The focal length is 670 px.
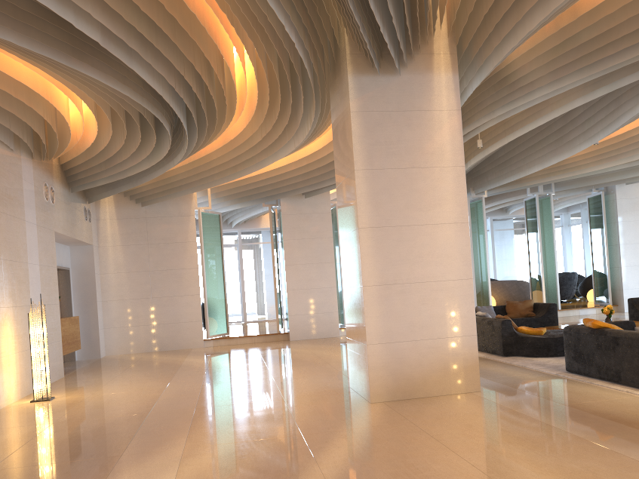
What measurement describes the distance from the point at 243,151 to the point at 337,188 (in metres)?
4.18

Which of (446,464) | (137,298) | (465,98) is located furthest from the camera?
(137,298)

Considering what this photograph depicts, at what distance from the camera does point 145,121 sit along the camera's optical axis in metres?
11.1

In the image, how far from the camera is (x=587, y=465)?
4.15 metres

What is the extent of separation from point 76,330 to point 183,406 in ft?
21.2

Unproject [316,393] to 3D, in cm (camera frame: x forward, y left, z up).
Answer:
(800, 4, -186)

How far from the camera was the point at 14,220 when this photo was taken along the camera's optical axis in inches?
397

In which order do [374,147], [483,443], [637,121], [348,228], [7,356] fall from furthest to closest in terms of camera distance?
[637,121] > [7,356] > [348,228] > [374,147] > [483,443]

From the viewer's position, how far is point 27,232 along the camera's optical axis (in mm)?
10670

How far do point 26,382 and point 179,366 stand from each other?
291cm

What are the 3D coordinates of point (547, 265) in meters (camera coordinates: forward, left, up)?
(18.36, -6.39, -0.71)

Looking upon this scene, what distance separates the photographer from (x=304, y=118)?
32.8 ft

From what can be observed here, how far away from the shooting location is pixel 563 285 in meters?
21.1

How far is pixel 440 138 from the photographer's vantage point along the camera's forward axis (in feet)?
24.1

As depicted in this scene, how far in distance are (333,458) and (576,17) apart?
5210 millimetres

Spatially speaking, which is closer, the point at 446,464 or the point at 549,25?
the point at 446,464

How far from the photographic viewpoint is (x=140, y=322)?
16.3 metres

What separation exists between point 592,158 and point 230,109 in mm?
8576

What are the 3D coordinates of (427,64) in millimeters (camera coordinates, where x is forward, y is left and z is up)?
(7406, -1188, 1918)

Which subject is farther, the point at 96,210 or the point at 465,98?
the point at 96,210

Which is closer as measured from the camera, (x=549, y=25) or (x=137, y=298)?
(x=549, y=25)

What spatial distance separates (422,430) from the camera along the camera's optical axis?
5.55 m

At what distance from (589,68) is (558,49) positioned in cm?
42
